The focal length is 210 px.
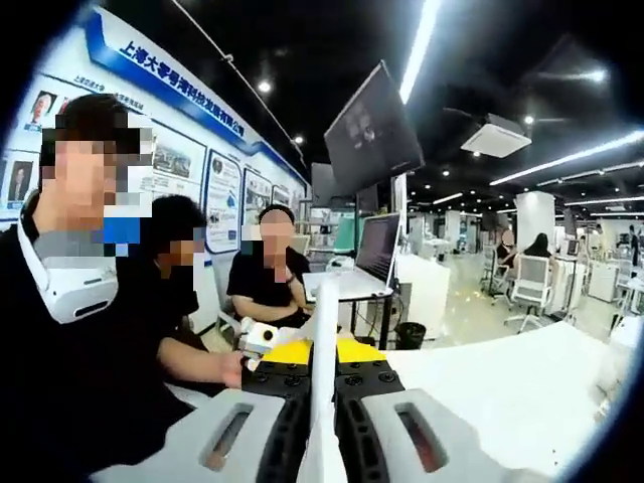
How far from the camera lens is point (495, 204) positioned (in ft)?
14.466

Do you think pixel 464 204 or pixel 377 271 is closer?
pixel 377 271

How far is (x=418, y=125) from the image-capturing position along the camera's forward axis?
2.703 meters

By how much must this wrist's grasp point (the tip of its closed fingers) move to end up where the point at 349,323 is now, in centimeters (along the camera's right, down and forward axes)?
(21.9, 61.8, 157.9)

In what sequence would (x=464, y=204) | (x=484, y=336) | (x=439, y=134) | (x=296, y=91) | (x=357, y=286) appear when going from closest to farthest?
(x=357, y=286) < (x=484, y=336) < (x=296, y=91) < (x=439, y=134) < (x=464, y=204)

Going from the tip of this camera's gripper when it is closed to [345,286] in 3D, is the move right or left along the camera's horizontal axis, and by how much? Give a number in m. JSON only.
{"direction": "right", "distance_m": 0.066}

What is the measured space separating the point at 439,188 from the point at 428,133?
86.99 inches

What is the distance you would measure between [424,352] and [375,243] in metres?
0.424

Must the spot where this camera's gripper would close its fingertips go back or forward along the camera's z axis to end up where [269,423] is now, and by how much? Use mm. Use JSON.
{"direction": "back", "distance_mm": 84}

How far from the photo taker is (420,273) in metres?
1.881

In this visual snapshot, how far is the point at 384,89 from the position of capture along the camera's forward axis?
482 millimetres

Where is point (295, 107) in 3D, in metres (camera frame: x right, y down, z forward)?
(-0.405, -2.041, 2.656)

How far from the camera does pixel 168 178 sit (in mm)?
1282

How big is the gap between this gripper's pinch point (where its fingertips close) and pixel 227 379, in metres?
0.367

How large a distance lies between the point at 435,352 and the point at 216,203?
2.211 meters

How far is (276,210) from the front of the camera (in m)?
1.088

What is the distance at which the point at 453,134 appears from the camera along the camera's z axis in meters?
2.680

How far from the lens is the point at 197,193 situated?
5.513ft

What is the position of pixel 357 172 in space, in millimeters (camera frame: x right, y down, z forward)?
(141, -288, 808)

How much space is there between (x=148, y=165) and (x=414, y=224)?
401.3 centimetres

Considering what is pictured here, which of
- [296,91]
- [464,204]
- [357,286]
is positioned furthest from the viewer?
[464,204]

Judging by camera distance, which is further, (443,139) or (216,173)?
(443,139)

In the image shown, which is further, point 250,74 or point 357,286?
point 250,74

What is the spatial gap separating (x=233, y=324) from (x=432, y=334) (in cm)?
187.2

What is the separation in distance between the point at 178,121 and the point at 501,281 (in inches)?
183.02

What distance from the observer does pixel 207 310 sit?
6.189 ft

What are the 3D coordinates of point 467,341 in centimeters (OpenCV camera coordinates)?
(160.0, 107.6, 175.7)
